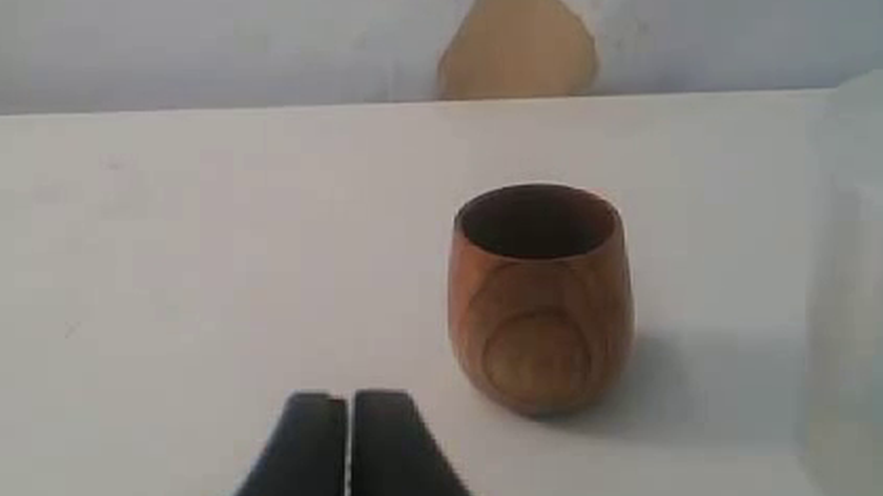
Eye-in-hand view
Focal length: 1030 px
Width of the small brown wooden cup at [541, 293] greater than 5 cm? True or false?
true
